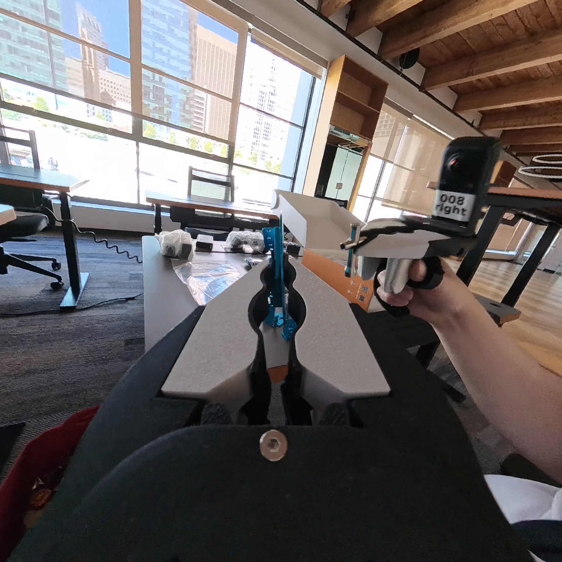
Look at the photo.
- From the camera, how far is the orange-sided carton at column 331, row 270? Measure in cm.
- Maybe 66.8 centimeters.
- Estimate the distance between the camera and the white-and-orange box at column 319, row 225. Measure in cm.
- Maybe 100.8 centimeters.
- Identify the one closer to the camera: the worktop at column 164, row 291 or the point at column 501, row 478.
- It's the point at column 501, row 478.
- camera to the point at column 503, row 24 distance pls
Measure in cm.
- That's 303.8 centimeters.
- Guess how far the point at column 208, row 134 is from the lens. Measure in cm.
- Somewhere near 335.2 centimeters.
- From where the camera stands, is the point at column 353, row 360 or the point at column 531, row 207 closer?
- The point at column 353, row 360 is in front.
